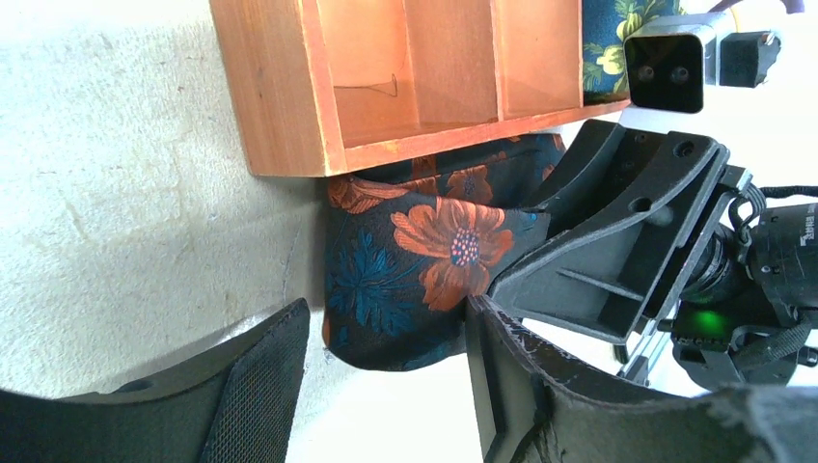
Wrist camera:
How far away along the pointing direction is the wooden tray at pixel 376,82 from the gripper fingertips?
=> About 8.9 cm
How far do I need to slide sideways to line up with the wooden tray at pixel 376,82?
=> 0.9 cm left
